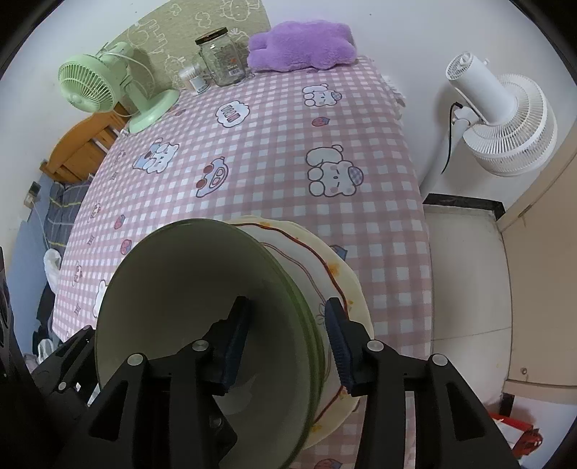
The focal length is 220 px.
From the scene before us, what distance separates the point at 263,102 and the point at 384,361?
39.3cm

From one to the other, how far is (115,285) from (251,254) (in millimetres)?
88

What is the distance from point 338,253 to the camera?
20.5 cm

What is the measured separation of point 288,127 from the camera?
0.285 meters

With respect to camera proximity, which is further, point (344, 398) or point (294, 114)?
point (294, 114)

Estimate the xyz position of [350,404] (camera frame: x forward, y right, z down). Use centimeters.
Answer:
(11.7, 4.3, 10.5)

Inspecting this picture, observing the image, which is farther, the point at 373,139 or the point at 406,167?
the point at 373,139

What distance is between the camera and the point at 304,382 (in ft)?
0.216

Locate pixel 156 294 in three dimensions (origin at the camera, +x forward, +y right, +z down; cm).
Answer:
(11.6, -7.9, 2.8)

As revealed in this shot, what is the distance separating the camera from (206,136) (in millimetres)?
325

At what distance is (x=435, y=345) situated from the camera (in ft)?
2.338

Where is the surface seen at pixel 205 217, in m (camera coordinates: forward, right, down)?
(0.257, -0.099, -0.037)

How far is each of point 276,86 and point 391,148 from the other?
261mm

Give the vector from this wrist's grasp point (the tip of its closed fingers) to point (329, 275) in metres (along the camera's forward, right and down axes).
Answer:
(0.019, 0.028, -0.017)

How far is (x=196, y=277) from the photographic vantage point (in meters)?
0.118

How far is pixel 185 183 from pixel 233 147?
86mm

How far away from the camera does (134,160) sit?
0.370 metres

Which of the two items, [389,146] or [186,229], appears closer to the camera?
[186,229]

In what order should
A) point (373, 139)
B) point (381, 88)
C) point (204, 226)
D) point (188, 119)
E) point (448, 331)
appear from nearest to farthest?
point (204, 226) → point (373, 139) → point (381, 88) → point (188, 119) → point (448, 331)

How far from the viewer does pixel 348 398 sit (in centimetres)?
11.8

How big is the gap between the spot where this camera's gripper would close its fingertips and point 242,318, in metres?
0.040

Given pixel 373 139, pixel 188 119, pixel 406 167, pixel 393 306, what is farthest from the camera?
pixel 188 119

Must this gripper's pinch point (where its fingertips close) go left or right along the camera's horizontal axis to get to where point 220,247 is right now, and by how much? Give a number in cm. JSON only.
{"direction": "left", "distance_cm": 3.2}

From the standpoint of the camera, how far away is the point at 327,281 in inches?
5.80

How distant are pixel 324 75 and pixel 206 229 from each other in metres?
0.410

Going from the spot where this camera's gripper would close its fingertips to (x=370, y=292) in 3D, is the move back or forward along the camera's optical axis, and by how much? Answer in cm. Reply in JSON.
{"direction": "forward", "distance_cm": 5.5}

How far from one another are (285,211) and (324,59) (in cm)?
34.6
